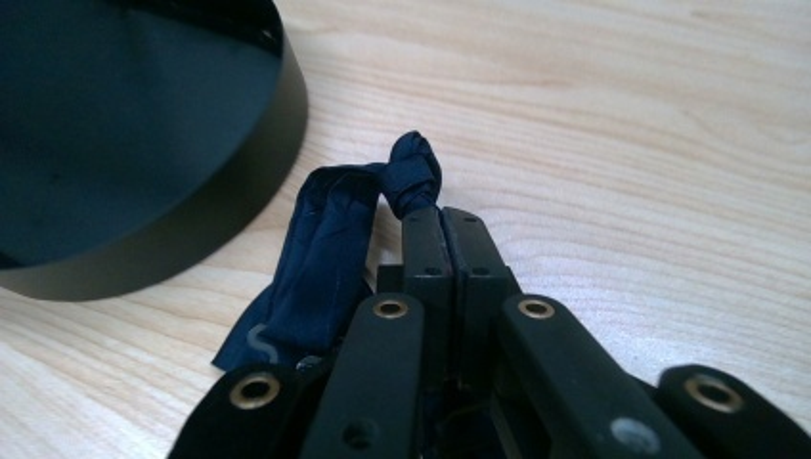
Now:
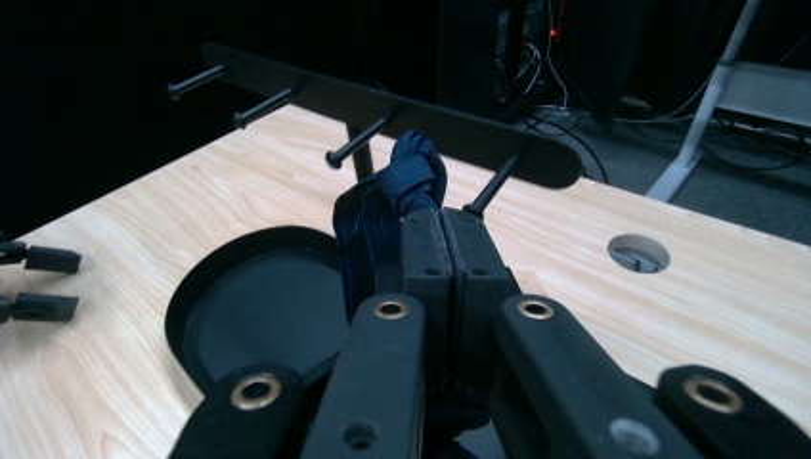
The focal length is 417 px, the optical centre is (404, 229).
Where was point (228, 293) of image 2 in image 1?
out of view
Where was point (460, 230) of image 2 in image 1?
on the gripper
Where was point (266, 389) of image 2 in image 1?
on the gripper
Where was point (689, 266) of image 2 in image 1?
out of view
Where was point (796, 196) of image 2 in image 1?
out of view
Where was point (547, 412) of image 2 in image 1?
on the gripper
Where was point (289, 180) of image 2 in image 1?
out of view
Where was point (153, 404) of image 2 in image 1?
out of view
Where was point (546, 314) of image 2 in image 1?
on the gripper
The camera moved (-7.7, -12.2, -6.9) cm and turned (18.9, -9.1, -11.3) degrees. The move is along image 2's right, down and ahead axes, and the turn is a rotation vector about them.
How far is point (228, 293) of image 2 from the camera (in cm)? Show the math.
Same point in image 1: out of view, so can't triangulate
Depth ≈ 36.7 cm
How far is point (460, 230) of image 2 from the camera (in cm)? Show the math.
Same point in image 1: it moves with the camera, so can't triangulate
Depth ≈ 9.7 cm
